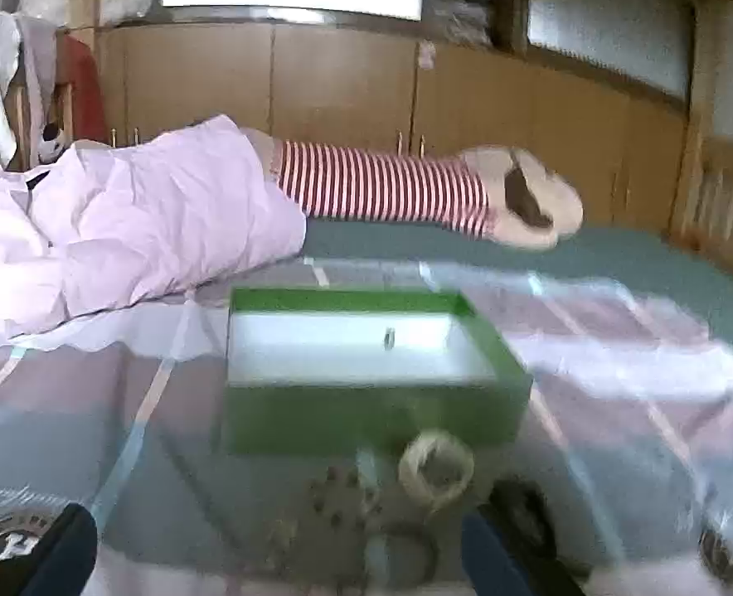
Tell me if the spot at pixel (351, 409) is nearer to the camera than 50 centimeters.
Yes
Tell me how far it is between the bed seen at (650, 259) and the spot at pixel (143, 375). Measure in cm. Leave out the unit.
131.2
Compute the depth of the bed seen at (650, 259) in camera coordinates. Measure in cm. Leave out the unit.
127.3
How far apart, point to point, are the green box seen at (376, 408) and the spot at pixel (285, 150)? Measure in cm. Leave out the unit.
85.4
